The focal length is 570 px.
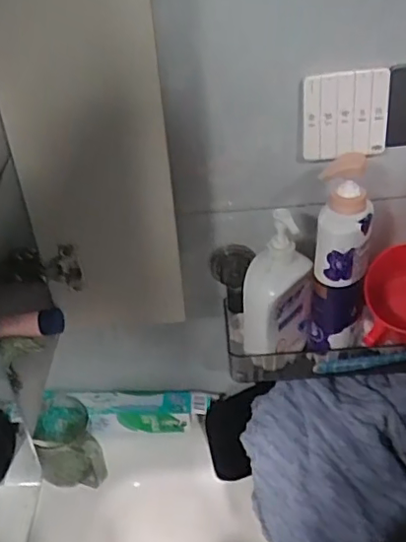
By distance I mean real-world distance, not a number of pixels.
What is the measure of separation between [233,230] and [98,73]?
266 millimetres

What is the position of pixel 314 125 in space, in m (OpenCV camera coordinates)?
(0.115, -0.150, 0.590)

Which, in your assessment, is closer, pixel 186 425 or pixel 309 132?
pixel 309 132

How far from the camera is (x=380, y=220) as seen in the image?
669 mm

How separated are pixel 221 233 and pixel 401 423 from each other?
0.304 metres

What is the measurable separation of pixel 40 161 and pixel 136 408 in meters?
0.381

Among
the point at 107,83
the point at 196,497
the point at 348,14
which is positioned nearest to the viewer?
the point at 107,83

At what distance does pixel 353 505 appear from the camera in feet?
2.052

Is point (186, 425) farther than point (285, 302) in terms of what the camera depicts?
Yes

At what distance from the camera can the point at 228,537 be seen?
0.780 metres

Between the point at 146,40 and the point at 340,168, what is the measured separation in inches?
8.47

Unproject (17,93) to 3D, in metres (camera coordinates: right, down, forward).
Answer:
(-0.187, -0.179, 0.561)

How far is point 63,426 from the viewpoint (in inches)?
31.19

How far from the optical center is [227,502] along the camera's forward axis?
2.574 feet

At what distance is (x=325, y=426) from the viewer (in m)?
0.648

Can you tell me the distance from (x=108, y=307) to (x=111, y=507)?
0.962 feet

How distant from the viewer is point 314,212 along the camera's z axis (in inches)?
26.04

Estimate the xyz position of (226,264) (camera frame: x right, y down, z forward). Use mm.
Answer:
(27, -8, 682)

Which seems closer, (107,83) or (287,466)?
(107,83)

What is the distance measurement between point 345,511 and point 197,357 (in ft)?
0.936

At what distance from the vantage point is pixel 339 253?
0.583 m

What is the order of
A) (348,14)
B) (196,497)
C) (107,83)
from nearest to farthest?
(107,83) → (348,14) → (196,497)

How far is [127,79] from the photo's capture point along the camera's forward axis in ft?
1.741
